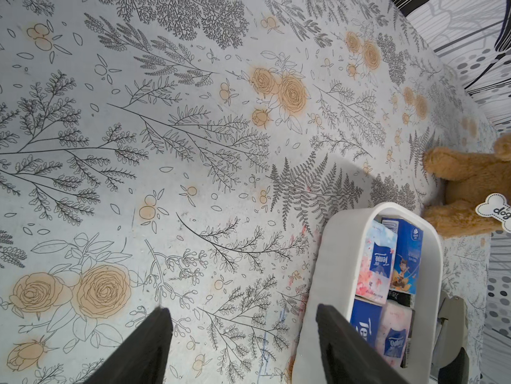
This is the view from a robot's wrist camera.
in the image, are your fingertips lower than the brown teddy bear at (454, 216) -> Yep.
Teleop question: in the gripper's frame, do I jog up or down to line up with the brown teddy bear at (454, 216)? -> Down.
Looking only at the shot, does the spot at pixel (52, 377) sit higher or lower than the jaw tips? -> Lower.
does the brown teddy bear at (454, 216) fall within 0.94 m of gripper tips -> Yep.
